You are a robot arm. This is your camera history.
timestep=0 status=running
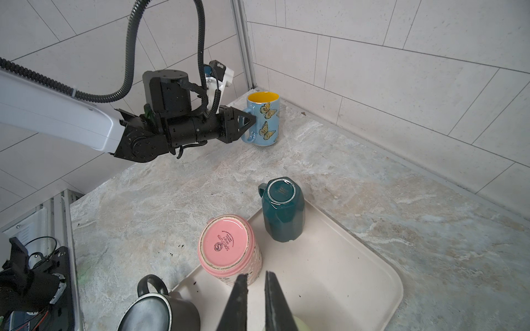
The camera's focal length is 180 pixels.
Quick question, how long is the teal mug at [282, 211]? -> 4.7 inches.
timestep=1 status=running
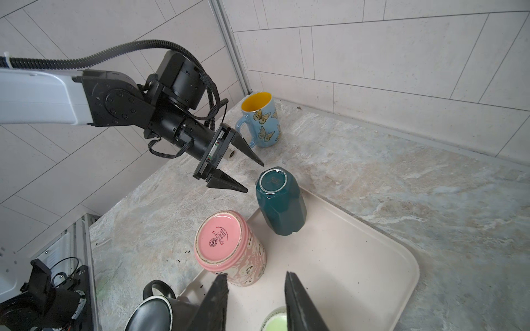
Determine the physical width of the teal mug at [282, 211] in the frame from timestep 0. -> 2.8 inches.
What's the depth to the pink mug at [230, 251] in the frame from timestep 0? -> 10.5 inches.
